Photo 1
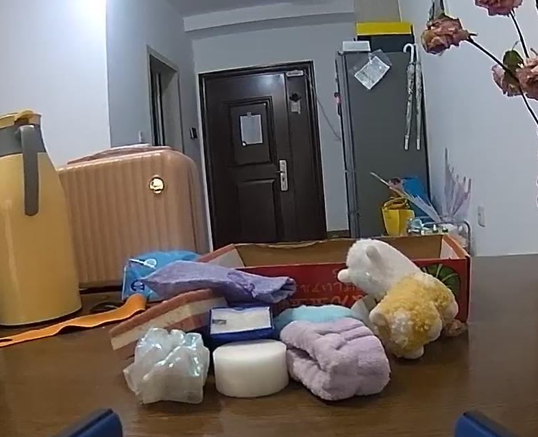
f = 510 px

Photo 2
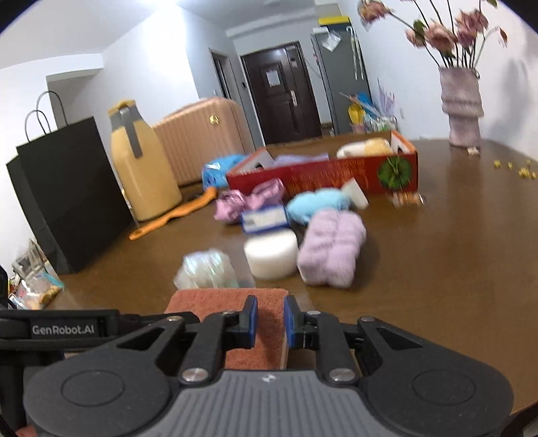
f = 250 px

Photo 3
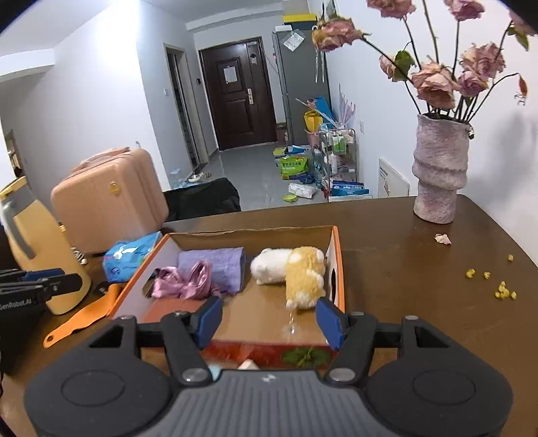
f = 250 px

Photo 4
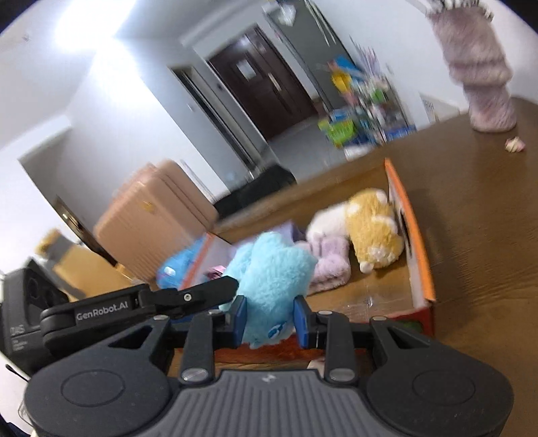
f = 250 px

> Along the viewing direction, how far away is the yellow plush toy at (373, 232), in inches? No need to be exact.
About 10 in from the camera.
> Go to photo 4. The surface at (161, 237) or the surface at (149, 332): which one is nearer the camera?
It looks like the surface at (149, 332) is nearer.
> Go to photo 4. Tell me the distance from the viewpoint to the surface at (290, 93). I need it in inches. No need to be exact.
It's about 156 in away.
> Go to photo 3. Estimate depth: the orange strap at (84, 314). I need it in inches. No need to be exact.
Depth: 16 in.
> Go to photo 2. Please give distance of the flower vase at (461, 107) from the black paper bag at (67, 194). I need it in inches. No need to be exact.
Somewhere around 40 in.
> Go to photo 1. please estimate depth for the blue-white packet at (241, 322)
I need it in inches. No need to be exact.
Estimated at 16 in.
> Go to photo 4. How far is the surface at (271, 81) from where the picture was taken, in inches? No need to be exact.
I'd estimate 152 in.
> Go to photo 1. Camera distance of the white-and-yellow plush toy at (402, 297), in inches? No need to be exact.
That's 17 in.
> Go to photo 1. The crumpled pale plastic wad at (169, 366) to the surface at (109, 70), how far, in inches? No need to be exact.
It comes to 123 in.
